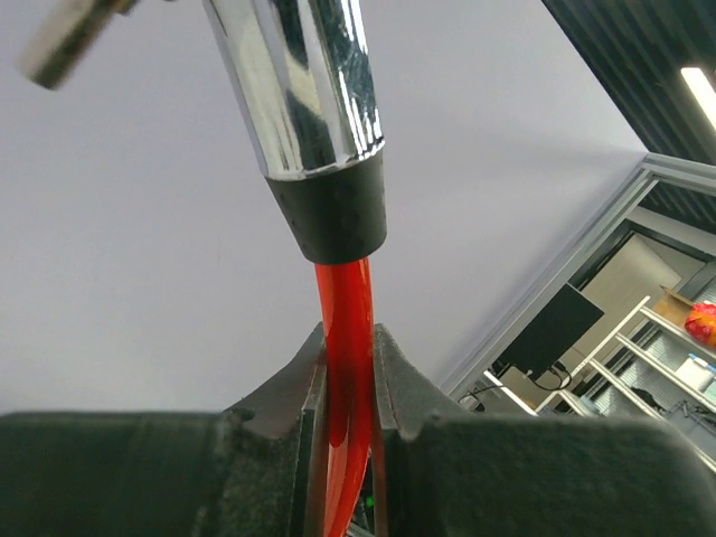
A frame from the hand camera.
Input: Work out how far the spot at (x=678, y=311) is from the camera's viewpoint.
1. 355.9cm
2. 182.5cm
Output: 1
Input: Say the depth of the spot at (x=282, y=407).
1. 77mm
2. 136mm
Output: 1
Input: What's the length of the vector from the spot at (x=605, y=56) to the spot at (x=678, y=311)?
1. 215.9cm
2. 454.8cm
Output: 1
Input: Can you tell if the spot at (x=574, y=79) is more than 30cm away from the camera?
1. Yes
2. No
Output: 1
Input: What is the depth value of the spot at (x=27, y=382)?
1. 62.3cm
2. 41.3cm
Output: 1
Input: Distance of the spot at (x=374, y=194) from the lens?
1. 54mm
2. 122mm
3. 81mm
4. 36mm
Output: 3
